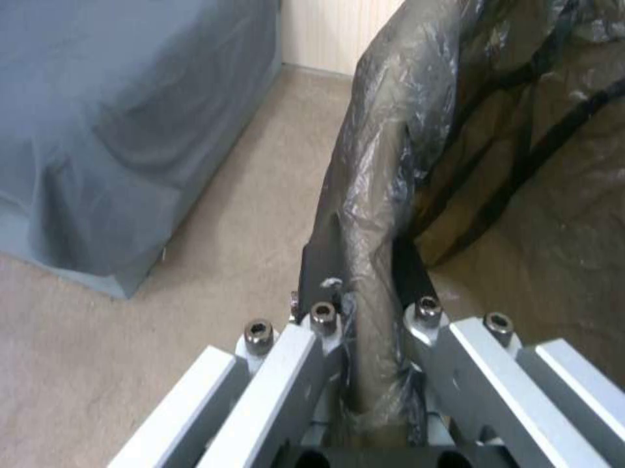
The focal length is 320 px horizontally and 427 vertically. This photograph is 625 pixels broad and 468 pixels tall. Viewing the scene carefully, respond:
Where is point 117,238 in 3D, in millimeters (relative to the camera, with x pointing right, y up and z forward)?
(-288, -1, 465)

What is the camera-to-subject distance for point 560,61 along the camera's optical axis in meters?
0.175

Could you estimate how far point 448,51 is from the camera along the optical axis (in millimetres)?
126

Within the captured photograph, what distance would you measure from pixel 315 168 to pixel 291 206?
4.74 inches

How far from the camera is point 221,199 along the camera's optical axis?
748 mm

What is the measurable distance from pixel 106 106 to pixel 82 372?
0.340m

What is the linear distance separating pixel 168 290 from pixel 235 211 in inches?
7.66

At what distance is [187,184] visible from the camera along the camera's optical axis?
1.973 feet

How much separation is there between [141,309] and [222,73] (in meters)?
0.384

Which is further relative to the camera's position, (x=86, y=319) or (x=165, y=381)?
(x=86, y=319)

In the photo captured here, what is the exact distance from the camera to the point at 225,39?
25.38 inches

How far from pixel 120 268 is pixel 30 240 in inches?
4.52

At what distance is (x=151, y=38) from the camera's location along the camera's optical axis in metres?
0.508

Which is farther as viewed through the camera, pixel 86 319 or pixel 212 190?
pixel 212 190

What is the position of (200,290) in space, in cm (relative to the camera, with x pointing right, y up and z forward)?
(-21.8, -7.7, 61.6)

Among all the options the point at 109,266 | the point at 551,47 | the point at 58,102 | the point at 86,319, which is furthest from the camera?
the point at 86,319

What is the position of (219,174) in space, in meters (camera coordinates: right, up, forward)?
(-0.235, 0.119, 0.794)

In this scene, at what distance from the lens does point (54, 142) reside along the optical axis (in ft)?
1.248

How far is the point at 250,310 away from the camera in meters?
0.592

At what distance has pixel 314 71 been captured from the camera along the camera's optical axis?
106.5 centimetres

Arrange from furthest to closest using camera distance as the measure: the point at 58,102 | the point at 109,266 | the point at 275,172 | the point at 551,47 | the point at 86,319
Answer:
the point at 275,172
the point at 86,319
the point at 109,266
the point at 58,102
the point at 551,47

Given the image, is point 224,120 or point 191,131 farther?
point 224,120

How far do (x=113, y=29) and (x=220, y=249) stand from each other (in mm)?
343
